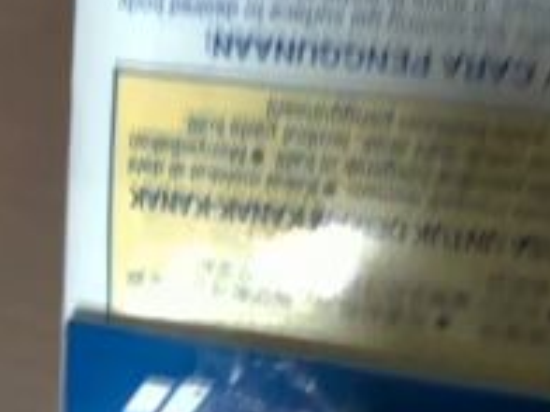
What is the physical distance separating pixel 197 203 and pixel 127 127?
0.033 feet

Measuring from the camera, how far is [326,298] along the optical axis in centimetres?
8.5

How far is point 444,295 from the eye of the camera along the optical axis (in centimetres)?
8.1

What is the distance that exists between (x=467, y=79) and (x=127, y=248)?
3.7cm

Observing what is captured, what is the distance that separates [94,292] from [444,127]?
1.53 inches

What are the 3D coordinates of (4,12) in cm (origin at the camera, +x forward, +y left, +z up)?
(14.0, 3.9, 2.8)

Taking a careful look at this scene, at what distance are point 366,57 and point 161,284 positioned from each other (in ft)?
0.098

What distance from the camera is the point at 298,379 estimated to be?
0.086 metres

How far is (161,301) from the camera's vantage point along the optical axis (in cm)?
9.1

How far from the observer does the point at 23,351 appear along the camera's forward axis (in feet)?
0.471

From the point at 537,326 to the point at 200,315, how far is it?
0.032 metres

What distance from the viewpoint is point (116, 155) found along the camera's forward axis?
3.63 inches

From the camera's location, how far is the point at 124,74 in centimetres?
9.1

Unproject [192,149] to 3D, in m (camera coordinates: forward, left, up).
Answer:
(0.089, 0.008, 0.005)

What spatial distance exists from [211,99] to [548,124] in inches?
1.24

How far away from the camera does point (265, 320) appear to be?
8.7 centimetres

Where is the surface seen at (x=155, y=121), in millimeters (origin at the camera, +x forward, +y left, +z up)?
(90, 11, 8)

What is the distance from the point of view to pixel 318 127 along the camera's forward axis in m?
0.084
